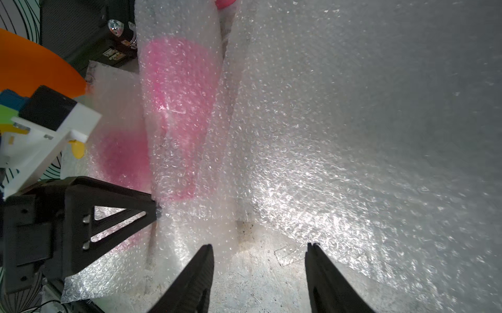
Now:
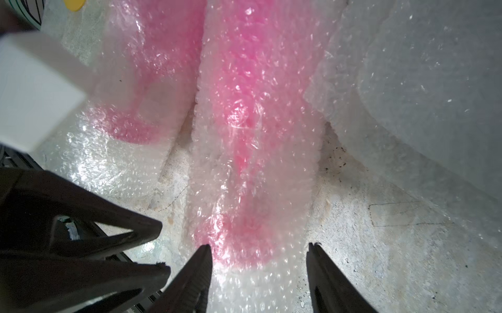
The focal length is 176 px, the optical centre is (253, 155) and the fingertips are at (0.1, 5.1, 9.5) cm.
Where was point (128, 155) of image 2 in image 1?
[115, 261]
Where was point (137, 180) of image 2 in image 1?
[126, 277]
